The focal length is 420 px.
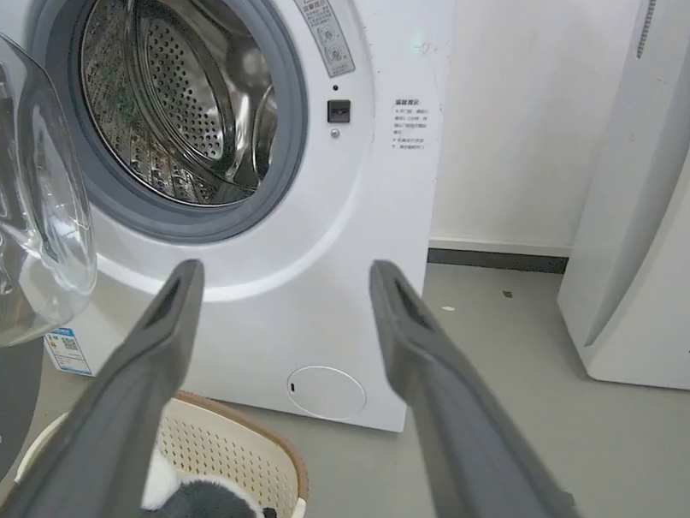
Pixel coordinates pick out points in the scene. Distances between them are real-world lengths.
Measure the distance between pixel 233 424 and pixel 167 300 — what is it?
44.7 centimetres

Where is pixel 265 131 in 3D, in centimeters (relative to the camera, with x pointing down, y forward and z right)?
(-24.7, 79.3, -15.3)

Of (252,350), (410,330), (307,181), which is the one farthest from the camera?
(252,350)

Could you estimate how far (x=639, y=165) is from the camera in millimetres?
605

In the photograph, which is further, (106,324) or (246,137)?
(246,137)

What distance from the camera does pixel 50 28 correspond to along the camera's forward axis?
1.300 feet

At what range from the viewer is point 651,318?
654 millimetres

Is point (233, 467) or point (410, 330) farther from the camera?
point (233, 467)

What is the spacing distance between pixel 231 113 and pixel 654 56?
0.649 m

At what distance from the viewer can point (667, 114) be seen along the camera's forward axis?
0.543m

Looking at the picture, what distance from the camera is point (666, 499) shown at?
23.06 inches

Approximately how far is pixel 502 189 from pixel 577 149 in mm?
148

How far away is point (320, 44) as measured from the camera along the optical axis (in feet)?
1.244

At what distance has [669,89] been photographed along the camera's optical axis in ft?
1.757

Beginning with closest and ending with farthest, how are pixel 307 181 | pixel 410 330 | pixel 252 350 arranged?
pixel 410 330 → pixel 307 181 → pixel 252 350

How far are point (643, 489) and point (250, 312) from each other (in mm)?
559

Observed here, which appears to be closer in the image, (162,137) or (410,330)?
(410,330)

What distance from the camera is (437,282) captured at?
3.260 ft

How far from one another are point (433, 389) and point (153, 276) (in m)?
0.549

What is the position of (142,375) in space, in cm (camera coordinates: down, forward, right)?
(2.2, 7.3, -3.7)

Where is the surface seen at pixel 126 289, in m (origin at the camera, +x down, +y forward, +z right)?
(0.043, 0.548, -0.303)

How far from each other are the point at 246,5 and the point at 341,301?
1.068ft

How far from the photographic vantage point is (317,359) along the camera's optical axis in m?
0.565
